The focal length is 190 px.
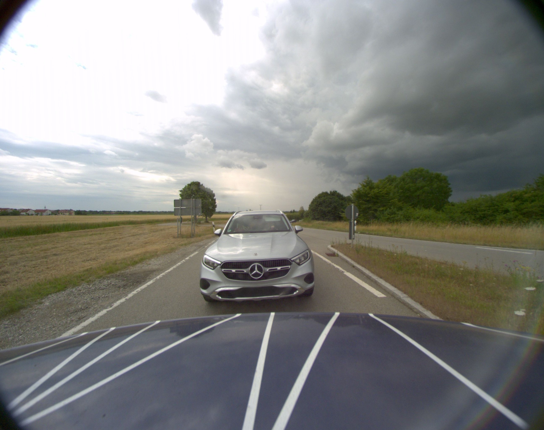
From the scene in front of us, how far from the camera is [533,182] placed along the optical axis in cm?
1796

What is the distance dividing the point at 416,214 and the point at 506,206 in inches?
253

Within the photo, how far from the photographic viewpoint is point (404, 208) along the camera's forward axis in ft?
76.0

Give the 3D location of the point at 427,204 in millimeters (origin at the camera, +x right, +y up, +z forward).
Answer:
(19881, 1641, 24556)

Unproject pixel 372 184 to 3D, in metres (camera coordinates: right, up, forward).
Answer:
(13.03, 4.23, 24.97)

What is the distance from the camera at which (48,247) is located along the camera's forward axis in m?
10.7

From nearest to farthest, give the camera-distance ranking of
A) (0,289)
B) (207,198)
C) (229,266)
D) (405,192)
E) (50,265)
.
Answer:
(229,266) → (0,289) → (50,265) → (405,192) → (207,198)

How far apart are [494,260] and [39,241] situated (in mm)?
24864

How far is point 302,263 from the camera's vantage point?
2968mm

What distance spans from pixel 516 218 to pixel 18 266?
3123 centimetres

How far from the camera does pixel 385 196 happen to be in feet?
84.3

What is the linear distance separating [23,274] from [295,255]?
8615 millimetres

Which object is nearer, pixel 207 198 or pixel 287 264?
pixel 287 264

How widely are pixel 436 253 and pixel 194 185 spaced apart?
3763cm

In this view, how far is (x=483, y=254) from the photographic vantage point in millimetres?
7574

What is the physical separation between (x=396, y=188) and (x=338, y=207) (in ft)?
43.8

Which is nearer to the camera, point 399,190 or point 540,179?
point 540,179

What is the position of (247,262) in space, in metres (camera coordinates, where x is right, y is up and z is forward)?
(-0.37, -0.66, 2.77)

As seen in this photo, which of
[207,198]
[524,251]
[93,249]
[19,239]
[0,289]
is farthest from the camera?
[207,198]

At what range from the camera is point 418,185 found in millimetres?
24857

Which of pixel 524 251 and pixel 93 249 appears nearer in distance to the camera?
pixel 524 251

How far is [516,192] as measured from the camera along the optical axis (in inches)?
745

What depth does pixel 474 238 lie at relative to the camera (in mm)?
11493
